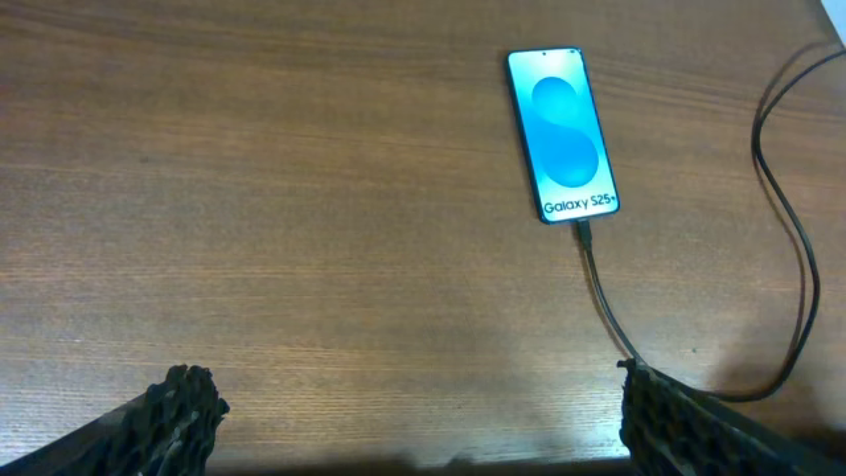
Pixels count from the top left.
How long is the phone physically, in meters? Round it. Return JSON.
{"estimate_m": 0.16}
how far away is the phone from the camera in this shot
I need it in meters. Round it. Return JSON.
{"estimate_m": 0.37}
